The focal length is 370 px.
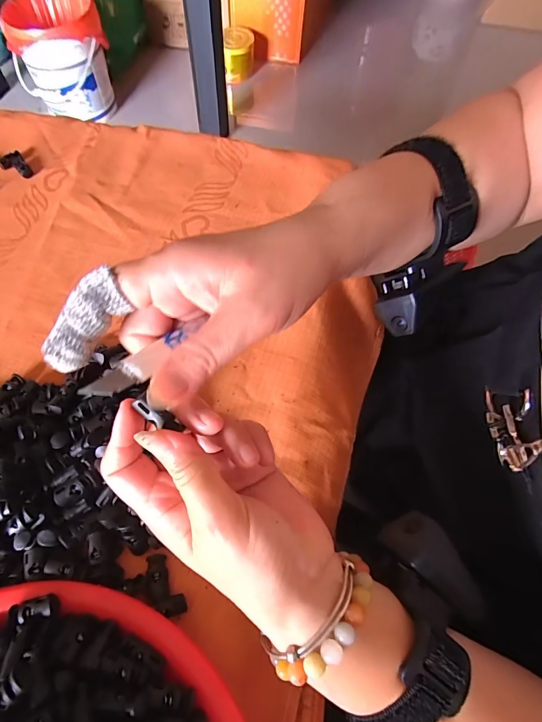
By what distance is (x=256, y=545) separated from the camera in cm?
15.1

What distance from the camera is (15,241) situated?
0.379 meters

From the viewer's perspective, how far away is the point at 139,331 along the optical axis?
189mm

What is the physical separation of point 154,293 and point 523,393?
0.234 m

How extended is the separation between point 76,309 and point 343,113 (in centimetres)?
195.5

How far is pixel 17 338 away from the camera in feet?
1.047

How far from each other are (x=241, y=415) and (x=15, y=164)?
402 mm

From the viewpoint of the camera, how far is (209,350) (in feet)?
0.516

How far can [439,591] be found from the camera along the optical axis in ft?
0.661

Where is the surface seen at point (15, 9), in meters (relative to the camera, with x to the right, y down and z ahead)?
(-0.750, -1.006, 1.144)

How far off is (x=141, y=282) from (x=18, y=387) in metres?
0.198

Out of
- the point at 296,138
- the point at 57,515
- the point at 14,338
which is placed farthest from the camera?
the point at 296,138

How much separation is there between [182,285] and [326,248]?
0.067 m

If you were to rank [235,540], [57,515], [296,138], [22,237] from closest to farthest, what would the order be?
[235,540] < [57,515] < [22,237] < [296,138]

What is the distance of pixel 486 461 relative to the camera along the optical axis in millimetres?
297

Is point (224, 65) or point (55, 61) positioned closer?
point (55, 61)

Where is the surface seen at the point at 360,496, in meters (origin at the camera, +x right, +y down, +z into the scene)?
(0.089, 0.140, 0.372)

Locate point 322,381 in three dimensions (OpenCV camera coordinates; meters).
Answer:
(0.040, 0.020, 0.307)

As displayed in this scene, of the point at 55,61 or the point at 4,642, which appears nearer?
the point at 4,642

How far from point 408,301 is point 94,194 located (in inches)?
13.56

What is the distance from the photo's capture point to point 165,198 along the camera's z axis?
0.412m

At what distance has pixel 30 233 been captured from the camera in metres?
0.382

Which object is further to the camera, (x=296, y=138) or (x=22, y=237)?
(x=296, y=138)
